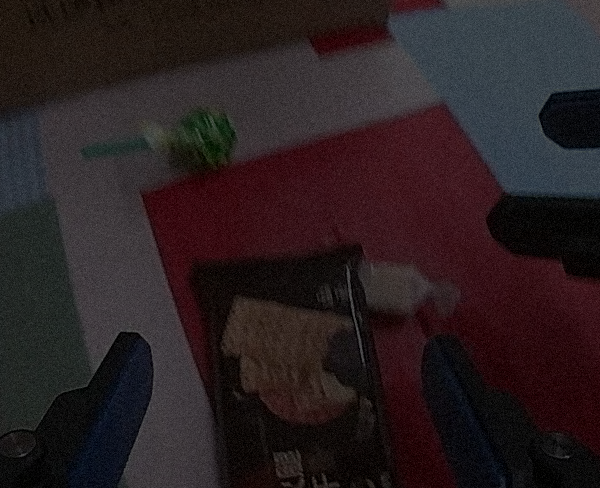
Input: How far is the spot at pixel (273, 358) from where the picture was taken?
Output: The spot at pixel (273, 358) sits about 16.9 centimeters away.
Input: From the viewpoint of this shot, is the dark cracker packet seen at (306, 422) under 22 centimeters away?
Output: yes
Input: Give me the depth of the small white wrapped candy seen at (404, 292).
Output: That's 18.8 centimeters.
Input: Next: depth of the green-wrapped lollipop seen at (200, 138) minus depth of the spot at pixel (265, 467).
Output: My estimate is 4.9 centimeters.
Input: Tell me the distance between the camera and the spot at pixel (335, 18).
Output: The spot at pixel (335, 18) sits about 24.9 centimeters away.
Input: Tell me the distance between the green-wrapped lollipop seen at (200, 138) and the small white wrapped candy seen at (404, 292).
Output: ~9.9 centimeters
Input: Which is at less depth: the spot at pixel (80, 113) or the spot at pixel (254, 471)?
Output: The spot at pixel (254, 471) sits closer.
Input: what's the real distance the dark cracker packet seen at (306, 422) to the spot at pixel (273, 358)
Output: Somewhere around 2.4 centimeters.
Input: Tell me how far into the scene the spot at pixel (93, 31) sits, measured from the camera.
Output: It's 20.3 centimeters away.
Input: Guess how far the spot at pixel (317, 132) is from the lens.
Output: Close to 23.3 centimeters.
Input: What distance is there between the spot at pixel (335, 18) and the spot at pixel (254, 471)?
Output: 21.1 centimeters
